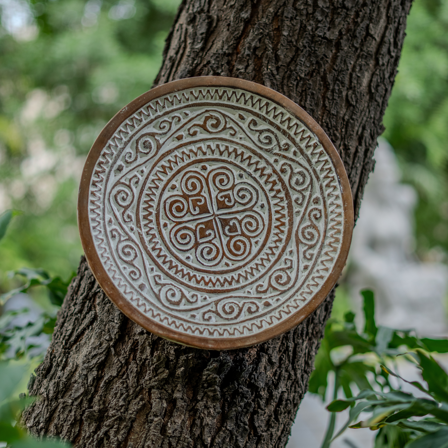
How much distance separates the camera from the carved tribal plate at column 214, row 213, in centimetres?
50.9

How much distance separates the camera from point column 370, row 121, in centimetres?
53.5

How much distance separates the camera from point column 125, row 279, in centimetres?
46.7

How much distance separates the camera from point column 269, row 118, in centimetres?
50.0

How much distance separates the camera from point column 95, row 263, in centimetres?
45.3

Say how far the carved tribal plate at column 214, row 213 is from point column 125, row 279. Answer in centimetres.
10.3

